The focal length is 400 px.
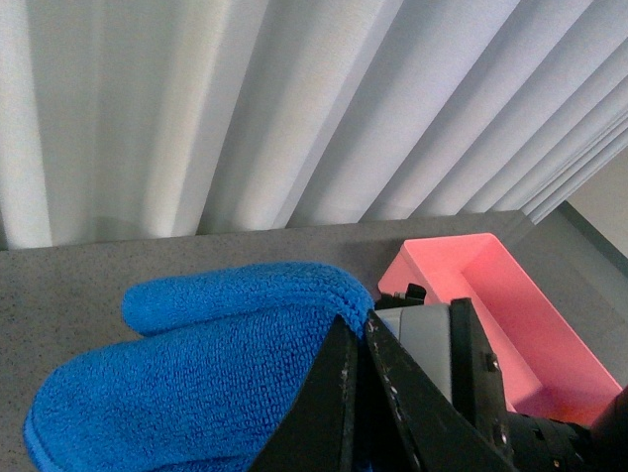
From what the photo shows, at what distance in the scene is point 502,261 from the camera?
28.27 inches

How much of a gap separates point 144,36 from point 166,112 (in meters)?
0.079

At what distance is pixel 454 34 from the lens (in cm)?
49.4

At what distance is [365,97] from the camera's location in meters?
0.557

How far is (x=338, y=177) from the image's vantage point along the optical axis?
2.177 feet

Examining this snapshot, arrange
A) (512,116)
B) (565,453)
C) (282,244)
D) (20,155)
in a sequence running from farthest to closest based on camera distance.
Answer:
(512,116)
(282,244)
(20,155)
(565,453)

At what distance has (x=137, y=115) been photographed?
45.8 centimetres

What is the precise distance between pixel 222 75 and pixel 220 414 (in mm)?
365

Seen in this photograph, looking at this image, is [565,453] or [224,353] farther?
[565,453]

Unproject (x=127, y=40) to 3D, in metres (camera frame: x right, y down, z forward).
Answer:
(-0.184, -0.192, 0.388)

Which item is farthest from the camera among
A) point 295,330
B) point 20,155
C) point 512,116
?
point 512,116

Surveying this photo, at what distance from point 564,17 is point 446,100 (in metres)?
0.187

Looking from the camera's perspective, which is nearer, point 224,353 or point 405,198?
point 224,353

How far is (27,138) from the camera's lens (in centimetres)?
36.1

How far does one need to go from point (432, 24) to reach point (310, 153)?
217 mm

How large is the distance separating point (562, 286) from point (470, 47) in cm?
67.4

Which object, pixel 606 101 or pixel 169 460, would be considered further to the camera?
pixel 606 101

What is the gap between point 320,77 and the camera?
458 mm

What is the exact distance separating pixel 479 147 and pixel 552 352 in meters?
0.385

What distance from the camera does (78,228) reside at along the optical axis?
0.504 metres

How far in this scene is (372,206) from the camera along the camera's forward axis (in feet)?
2.513

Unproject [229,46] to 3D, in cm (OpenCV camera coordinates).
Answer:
(-8.1, -18.1, 37.8)

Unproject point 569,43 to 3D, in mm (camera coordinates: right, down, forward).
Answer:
(395, -298, 611)
